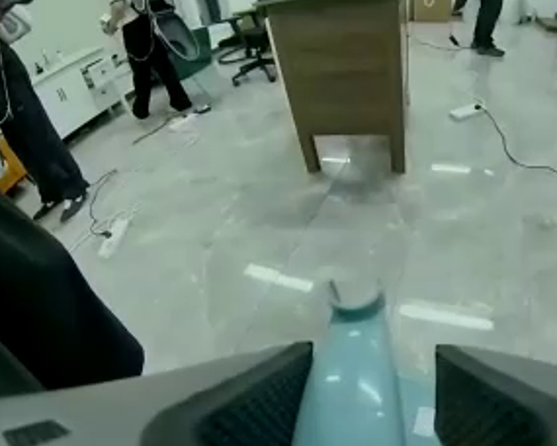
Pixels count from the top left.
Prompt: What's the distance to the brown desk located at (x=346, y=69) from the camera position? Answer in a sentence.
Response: The depth at the brown desk located at (x=346, y=69) is 0.96 m.

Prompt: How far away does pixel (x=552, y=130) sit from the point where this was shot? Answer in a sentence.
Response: Along the camera's viewing axis, pixel (x=552, y=130) is 1.09 m out.

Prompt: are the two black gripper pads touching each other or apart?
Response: Apart.

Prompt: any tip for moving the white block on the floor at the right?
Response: Mind the attached black cable.

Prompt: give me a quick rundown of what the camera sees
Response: An indoor room with a shiny pale tiled floor, a brown wooden desk near the middle and a few people standing around the edges. A smooth light teal object is in the foreground by the gripper. There's also a white cabinet and a wheeled office chair further back.

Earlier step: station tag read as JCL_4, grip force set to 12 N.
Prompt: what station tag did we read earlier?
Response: The station tag was JCL_4.

